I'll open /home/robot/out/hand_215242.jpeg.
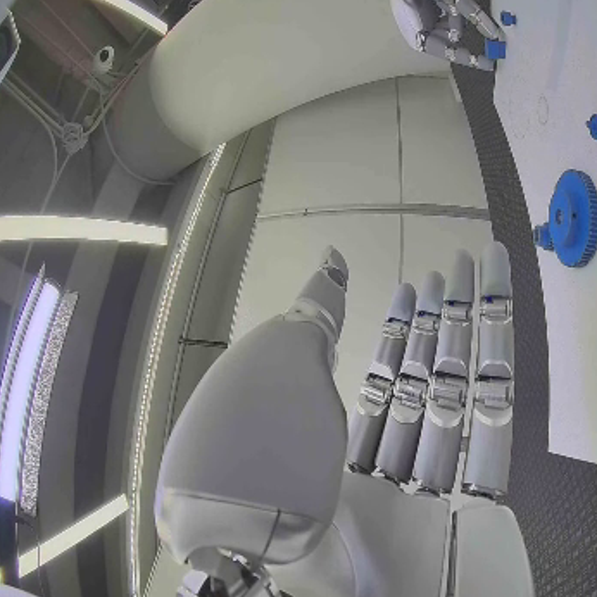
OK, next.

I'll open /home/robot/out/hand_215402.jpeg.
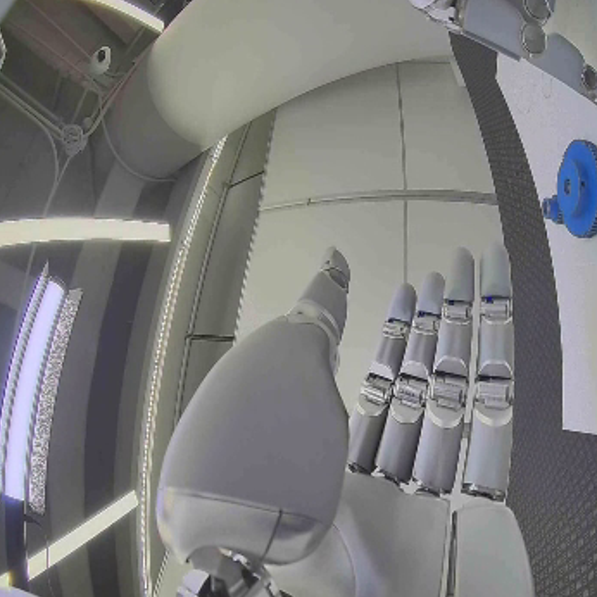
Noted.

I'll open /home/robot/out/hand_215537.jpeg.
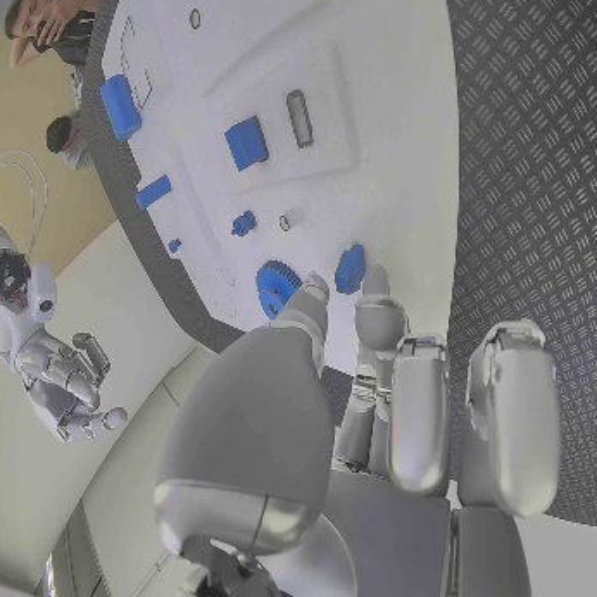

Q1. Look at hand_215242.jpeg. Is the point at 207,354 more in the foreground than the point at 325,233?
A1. no

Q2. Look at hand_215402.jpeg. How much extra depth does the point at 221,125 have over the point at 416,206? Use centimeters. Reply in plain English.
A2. The point at 221,125 is farther by 42 centimeters.

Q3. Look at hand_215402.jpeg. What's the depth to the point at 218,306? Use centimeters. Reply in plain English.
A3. Estimated at 159 centimeters.

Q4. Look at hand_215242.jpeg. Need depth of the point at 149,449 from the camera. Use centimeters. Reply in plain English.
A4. Maybe 131 centimeters.

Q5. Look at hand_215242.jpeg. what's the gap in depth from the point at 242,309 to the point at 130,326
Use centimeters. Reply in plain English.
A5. Approximately 35 centimeters.

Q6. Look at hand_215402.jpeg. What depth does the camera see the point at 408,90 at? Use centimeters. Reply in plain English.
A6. Roughly 100 centimeters from the viewpoint.

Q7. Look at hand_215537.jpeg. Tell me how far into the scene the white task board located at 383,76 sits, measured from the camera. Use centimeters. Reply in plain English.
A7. The depth is 8 centimeters.

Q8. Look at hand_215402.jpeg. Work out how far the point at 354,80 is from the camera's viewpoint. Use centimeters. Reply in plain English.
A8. Depth: 115 centimeters.

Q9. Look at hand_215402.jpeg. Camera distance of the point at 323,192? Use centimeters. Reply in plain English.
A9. The camera is 108 centimeters from the point at 323,192.

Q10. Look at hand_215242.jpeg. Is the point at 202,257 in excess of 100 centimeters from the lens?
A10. yes

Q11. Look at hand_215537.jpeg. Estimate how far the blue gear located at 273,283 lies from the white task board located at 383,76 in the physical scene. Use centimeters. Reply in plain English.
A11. approx 15 centimeters

